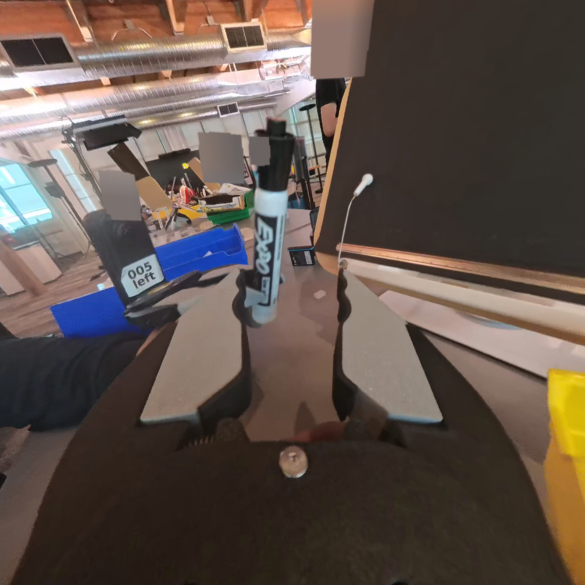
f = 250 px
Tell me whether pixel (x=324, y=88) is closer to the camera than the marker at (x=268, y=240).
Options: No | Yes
No
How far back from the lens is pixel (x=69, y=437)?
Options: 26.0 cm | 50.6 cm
26.0 cm
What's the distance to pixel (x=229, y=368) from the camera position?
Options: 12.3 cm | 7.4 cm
7.4 cm
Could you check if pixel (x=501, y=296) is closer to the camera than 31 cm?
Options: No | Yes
Yes
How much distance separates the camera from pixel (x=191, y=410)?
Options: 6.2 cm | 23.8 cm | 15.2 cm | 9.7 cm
6.2 cm
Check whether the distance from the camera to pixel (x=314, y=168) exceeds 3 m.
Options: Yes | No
Yes
